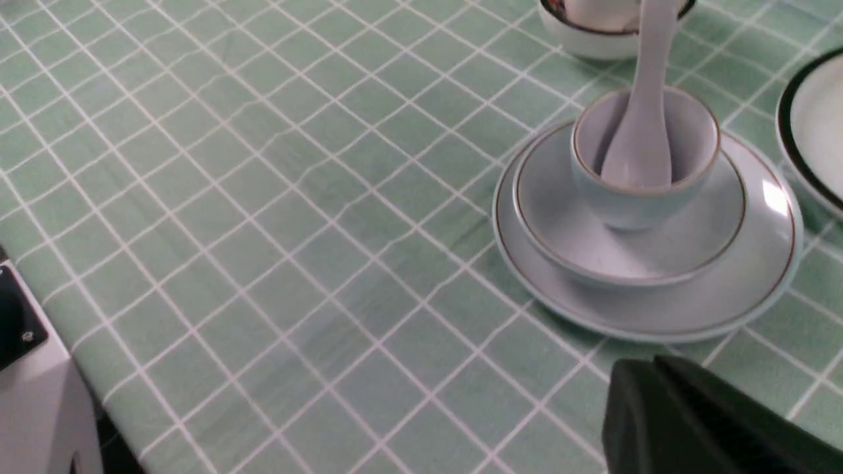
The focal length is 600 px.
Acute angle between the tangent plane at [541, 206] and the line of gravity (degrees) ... 39 degrees
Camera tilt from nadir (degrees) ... 33 degrees
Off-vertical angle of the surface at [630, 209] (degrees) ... 12 degrees
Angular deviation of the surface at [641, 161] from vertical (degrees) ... 32 degrees
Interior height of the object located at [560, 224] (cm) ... 3.7 centimetres
